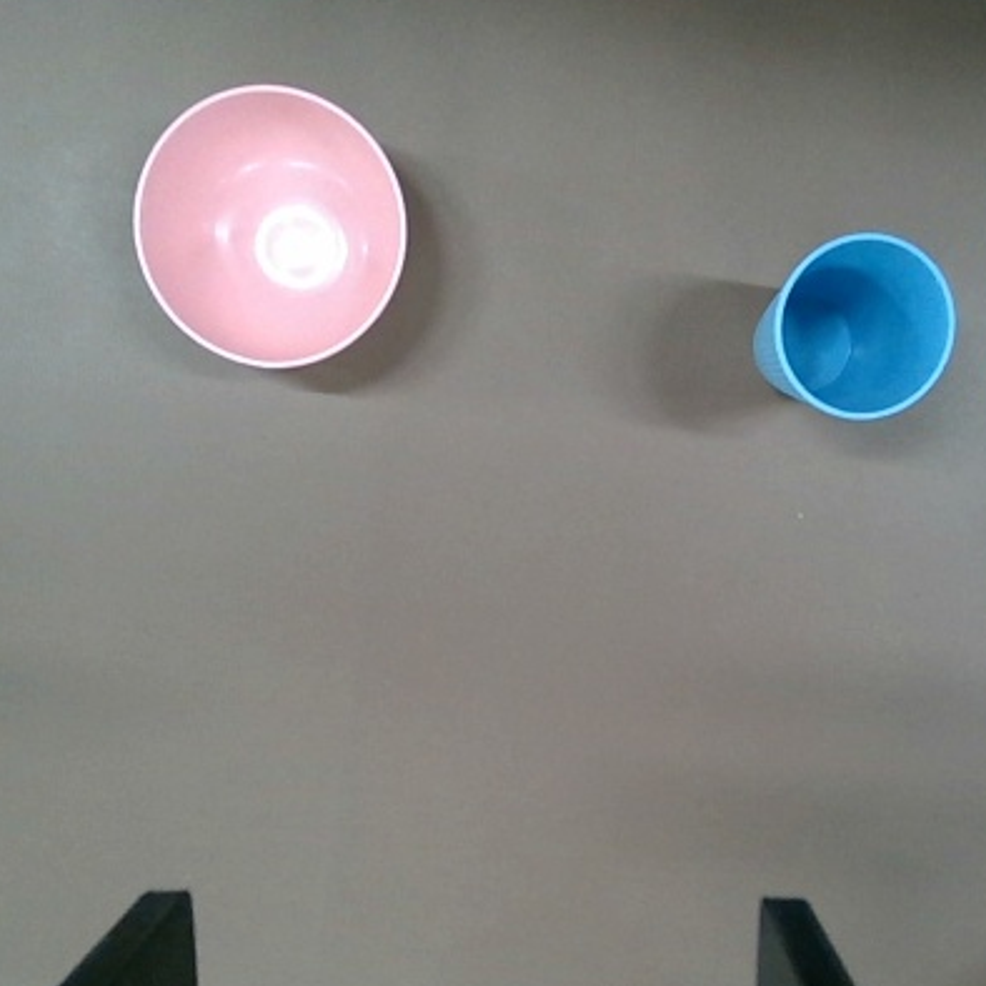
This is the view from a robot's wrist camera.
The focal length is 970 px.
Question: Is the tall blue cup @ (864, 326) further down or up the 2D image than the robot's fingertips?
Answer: Up.

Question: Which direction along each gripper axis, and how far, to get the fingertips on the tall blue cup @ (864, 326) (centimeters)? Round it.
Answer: right: 19 / up: 15 / forward: 38

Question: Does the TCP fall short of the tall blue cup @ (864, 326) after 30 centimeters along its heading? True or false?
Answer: True.

